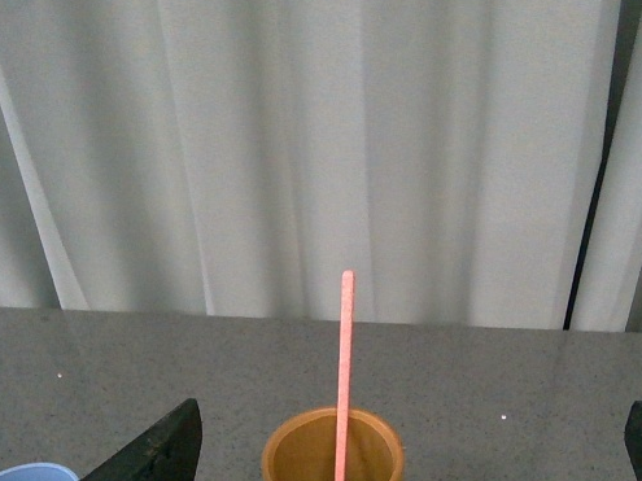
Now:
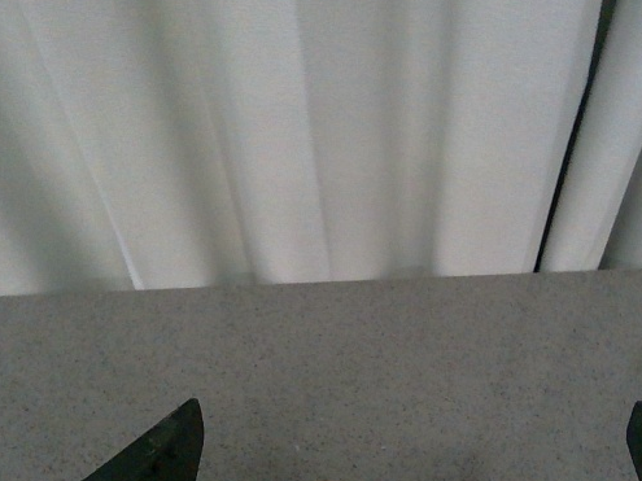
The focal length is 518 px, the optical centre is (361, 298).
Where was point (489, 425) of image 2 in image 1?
[505, 441]
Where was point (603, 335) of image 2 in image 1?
[624, 382]
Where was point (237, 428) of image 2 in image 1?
[277, 420]
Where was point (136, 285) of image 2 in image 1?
[209, 311]
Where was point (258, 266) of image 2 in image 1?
[312, 304]
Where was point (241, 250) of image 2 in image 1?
[300, 291]
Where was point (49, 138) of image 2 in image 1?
[165, 182]
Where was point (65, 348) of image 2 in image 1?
[143, 350]
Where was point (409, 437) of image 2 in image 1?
[429, 442]
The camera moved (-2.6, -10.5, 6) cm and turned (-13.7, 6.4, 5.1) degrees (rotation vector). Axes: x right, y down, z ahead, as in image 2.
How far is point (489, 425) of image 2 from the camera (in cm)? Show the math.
Match in image 1: (505, 441)
Lens distortion: small
Corrected for the turn = (505, 441) rotated by (13.7, -6.4, -5.1) degrees = (447, 302)
Parallax in y = 302 - 425 = -123 px
Pixels from centre = 302 - 298 = 4 px
Depth = (focal length * move down - pixels from centre * move ahead) / parallax = (518 * (-10.5) - 4 * 6) / (-123) = (-5439 - 24) / (-123) = -5463 / (-123) = 44.4 cm
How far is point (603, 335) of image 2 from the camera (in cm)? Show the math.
Match in image 1: (624, 382)
Lens distortion: small
Corrected for the turn = (624, 382) rotated by (13.7, -6.4, -5.1) degrees = (554, 236)
Parallax in y = 236 - 335 = -99 px
Pixels from centre = 236 - 298 = -62 px
Depth = (focal length * move down - pixels from centre * move ahead) / parallax = (518 * (-10.5) - (-62) * 6) / (-99) = (-5439 - (-372)) / (-99) = -5067 / (-99) = 51.2 cm
